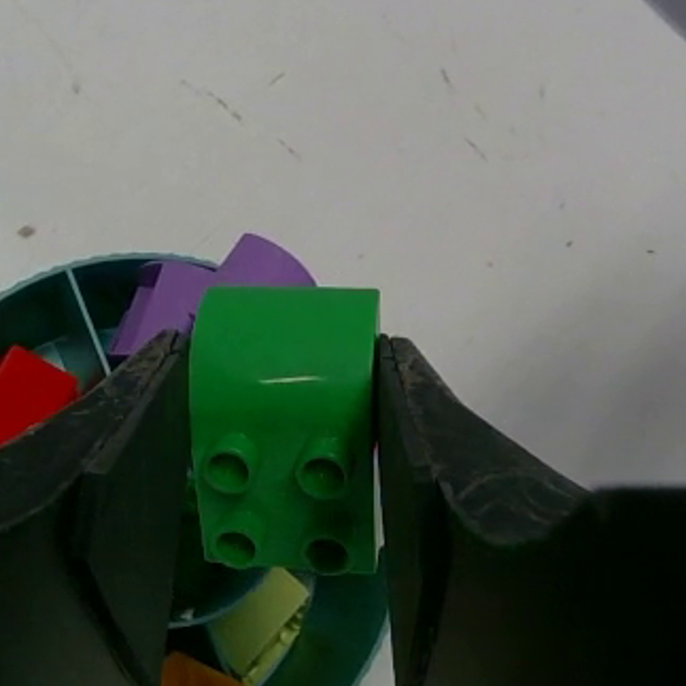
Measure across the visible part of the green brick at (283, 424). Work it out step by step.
Physical size ≈ 4.9 cm
Edges: (282, 567), (285, 287)
Size in pixels = sqrt((285 - 282)^2 + (567 - 287)^2) = 280 px
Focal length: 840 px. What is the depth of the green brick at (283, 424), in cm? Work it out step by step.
Distance = focal length * physical size / size in pixels = 840 * 4.9 / 280 = 14.7 cm
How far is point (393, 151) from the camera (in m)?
0.420
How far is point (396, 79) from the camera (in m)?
0.438
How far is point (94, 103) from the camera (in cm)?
37.5
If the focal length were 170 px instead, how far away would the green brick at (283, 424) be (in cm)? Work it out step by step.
Distance = focal length * physical size / size in pixels = 170 * 4.9 / 280 = 3.0 cm
